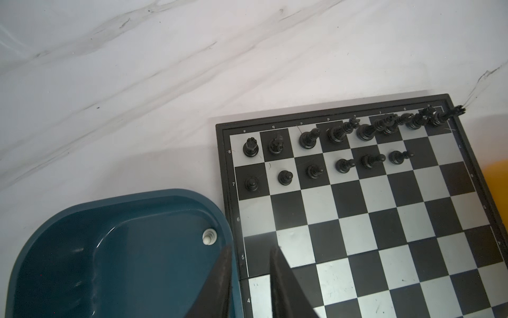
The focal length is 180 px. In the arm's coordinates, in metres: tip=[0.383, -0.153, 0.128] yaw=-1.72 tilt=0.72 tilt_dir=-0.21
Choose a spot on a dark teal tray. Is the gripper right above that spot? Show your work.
Dark teal tray: at (119, 257)
Spot straight below the gripper: (244, 231)
Error right in the image ≈ -0.135 m
Error up in the image ≈ -0.025 m
Image right, in the arm's axes = (cos(yaw), sin(yaw)) = (cos(-1.72), sin(-1.72)) = (-0.149, -0.989)
Image up, in the arm's axes = (-sin(yaw), cos(yaw)) = (0.989, -0.149)
Move = error right * image right + error up * image up = -0.135 * (-0.149, -0.989) + (-0.025) * (0.989, -0.149) = (-0.005, 0.137) m
New position = tip + move = (0.383, -0.153) + (-0.005, 0.137) = (0.378, -0.016) m
Distance to move = sqrt((-0.005)^2 + 0.137^2) = 0.137 m
Lined up (within 0.02 m)? 0.137 >= 0.02, so no
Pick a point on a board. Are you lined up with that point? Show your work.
Board: at (390, 236)
Spot straight below the gripper: (244, 231)
Error right in the image ≈ 0.162 m
Error up in the image ≈ -0.008 m
Image right, in the arm's axes = (cos(yaw), sin(yaw)) = (cos(-1.72), sin(-1.72)) = (-0.149, -0.989)
Image up, in the arm's axes = (-sin(yaw), cos(yaw)) = (0.989, -0.149)
Move = error right * image right + error up * image up = 0.162 * (-0.149, -0.989) + (-0.008) * (0.989, -0.149) = (-0.032, -0.159) m
New position = tip + move = (0.383, -0.153) + (-0.032, -0.159) = (0.351, -0.312) m
Distance to move = sqrt((-0.032)^2 + (-0.159)^2) = 0.162 m
Lined up (within 0.02 m)? 0.162 >= 0.02, so no
